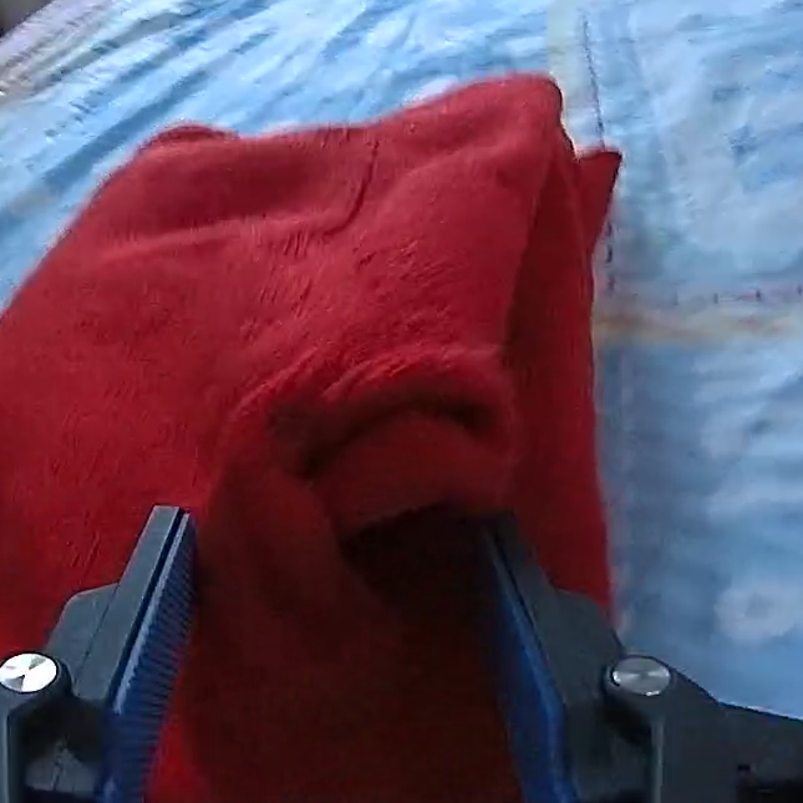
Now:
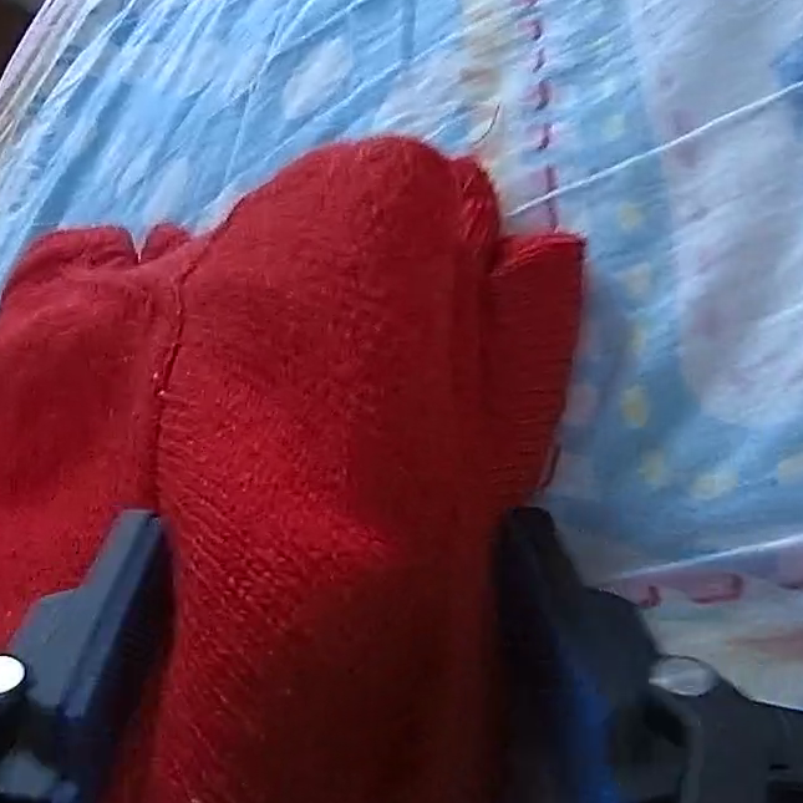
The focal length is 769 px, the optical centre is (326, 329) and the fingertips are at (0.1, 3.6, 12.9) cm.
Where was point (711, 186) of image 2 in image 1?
[691, 171]
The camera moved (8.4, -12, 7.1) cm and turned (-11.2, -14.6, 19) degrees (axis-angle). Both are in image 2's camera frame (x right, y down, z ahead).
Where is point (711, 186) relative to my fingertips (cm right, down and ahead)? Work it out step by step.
Same point in image 1: (691, 171)
Lens distortion: too large to triangulate
Estimated depth: about 11.3 cm
Right of the camera: about 6.3 cm
Down from the camera: about -2.3 cm
Offset = (right, down, depth) - fingertips = (6.3, -2.3, 11.3) - (0.1, 3.6, 12.9) = (6.2, -5.9, -1.6) cm
Would closing now pinch that exact spot? no
